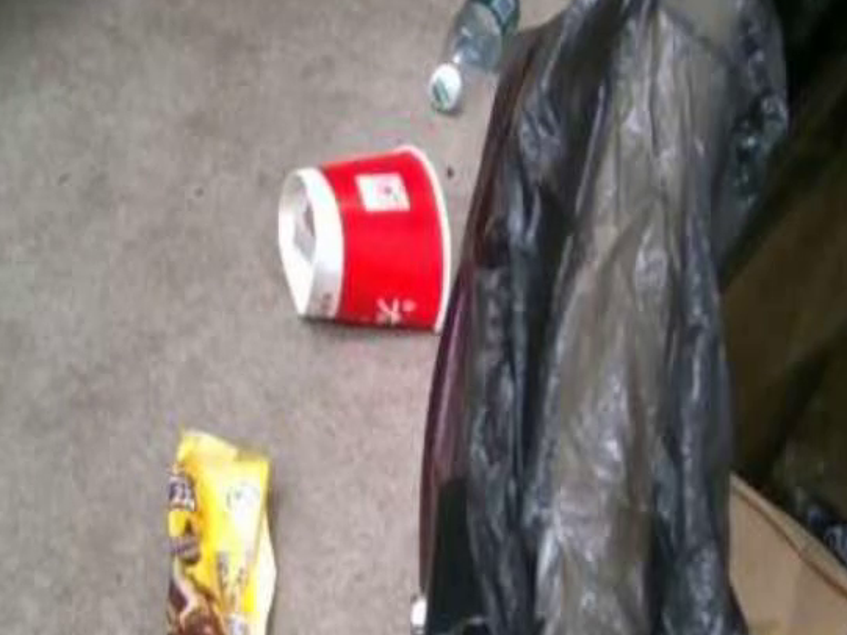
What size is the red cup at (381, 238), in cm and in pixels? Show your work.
True size ~ 13.9 cm
Edge pixels: (279, 238), (450, 238)
Apparent size = 450 - 279 = 171 px
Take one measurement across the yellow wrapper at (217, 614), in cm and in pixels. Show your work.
True size ~ 6.1 cm
Edge pixels: (168, 614), (269, 616)
Apparent size = sqrt((269 - 168)**2 + (616 - 614)**2) = 101 px
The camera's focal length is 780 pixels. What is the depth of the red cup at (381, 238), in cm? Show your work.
Distance from the camera = focal length * true size / apparent size = 780 * 13.9 / 171 = 63.4 cm
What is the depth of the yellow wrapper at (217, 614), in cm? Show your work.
Distance from the camera = focal length * true size / apparent size = 780 * 6.1 / 101 = 47.1 cm
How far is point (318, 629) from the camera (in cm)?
49.2
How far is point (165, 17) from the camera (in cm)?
88.9
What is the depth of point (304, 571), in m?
0.515
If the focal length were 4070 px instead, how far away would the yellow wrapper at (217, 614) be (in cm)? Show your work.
Distance from the camera = focal length * true size / apparent size = 4070 * 6.1 / 101 = 245.8 cm
